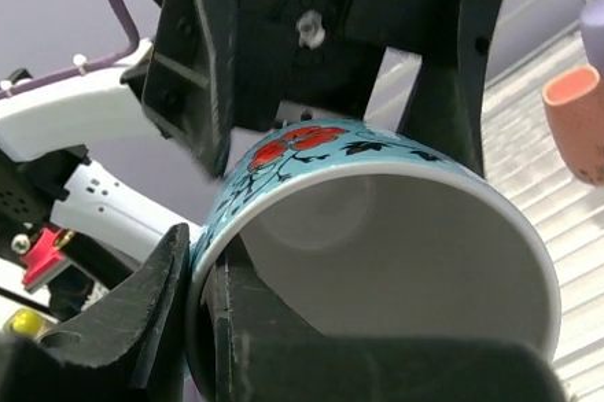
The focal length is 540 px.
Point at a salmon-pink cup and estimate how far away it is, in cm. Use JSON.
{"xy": [601, 132], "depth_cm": 42.9}
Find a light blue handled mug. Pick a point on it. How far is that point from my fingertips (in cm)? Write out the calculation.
Where the fingertips would meet: at (204, 236), depth ≈ 14.9 cm
Light blue handled mug: at (372, 233), depth ≈ 19.7 cm
Ahead = object depth − fingertip depth = 19.7 − 14.9 = 4.8 cm
Right of the fingertips ≈ 6.0 cm
Down from the fingertips ≈ 0.5 cm
Straight-line distance = √(ahead² + right² + down²) = √(4.8² + 6.0² + 0.5²) = 7.7 cm
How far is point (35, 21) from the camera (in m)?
0.721
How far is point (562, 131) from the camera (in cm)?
44.7
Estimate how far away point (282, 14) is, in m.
0.241
